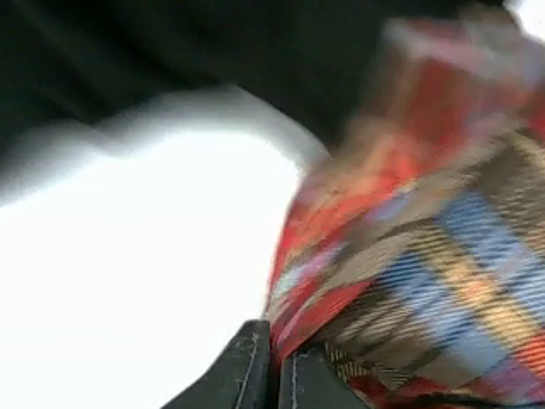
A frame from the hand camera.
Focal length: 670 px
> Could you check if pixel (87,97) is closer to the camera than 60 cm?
Yep
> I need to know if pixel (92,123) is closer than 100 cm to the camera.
Yep
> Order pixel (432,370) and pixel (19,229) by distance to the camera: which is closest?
pixel (432,370)
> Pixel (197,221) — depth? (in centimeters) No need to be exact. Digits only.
39
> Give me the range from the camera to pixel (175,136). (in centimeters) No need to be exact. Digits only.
40
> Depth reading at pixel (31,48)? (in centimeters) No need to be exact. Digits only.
39
